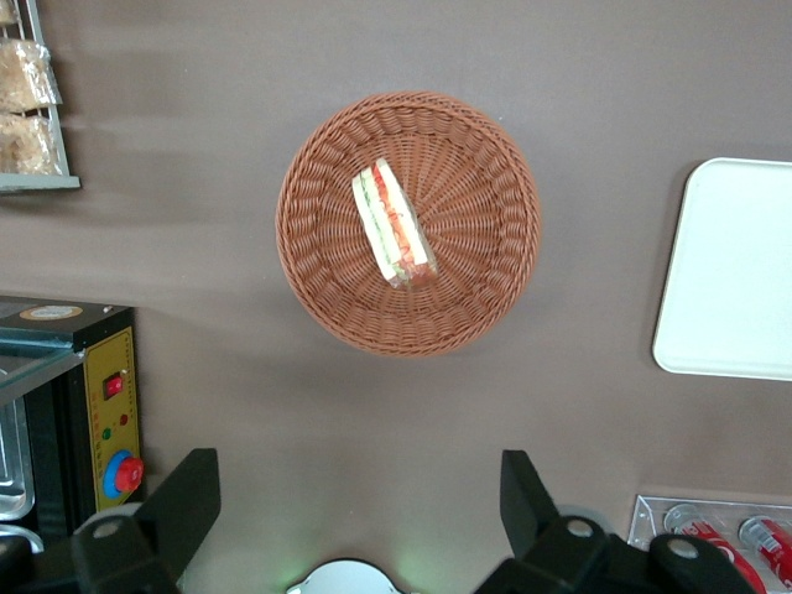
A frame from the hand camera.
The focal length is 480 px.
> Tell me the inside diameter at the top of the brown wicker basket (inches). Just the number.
10.8
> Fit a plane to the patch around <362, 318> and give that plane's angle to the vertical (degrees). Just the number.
41
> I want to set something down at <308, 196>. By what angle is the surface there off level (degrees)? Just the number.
59
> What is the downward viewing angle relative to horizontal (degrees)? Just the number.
77
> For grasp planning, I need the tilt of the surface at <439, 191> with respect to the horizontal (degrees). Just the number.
6
